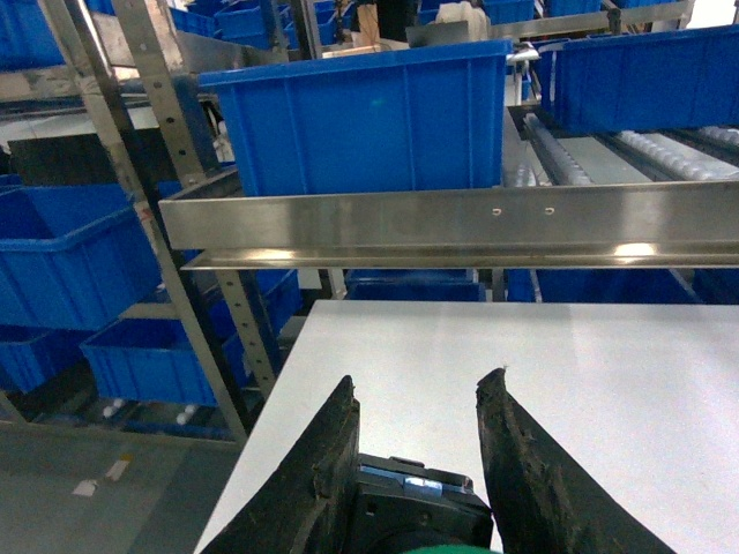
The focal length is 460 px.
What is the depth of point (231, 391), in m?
0.972
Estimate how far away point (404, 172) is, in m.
0.534
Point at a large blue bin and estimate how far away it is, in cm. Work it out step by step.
Pixel: (614, 83)
Edge pixels: (638, 35), (646, 129)
Size in pixels = sqrt((646 - 638)^2 + (129 - 35)^2) = 94 px
Actual size ≈ 17.4 cm
Depth = focal length * actual size / size in pixels = 460 * 17.4 / 94 = 85.1 cm
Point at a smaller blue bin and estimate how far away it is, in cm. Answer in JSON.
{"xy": [35, 354], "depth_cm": 122.9}
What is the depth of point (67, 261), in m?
0.709
